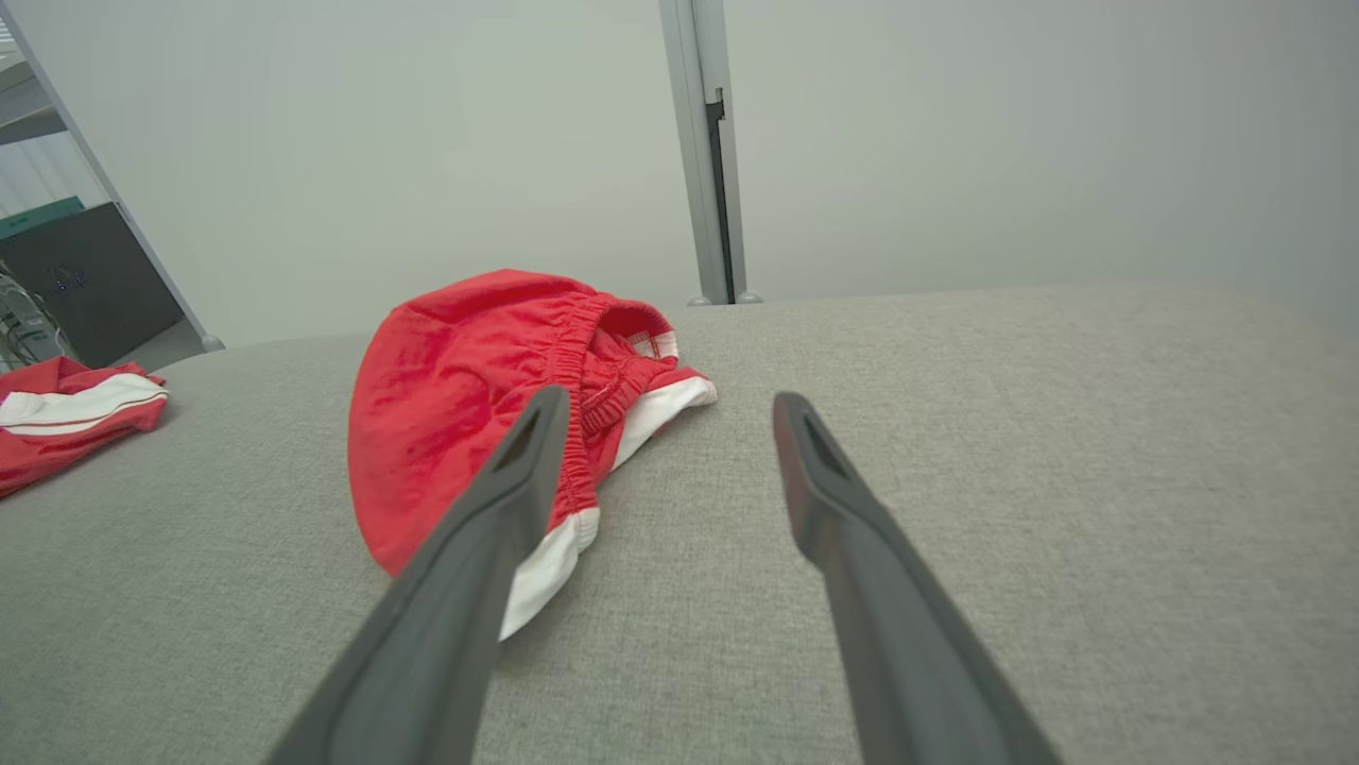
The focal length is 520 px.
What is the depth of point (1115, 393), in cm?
25.8
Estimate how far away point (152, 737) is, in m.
0.184
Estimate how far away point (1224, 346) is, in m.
0.281
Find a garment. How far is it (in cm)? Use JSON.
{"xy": [512, 333], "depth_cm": 25.8}
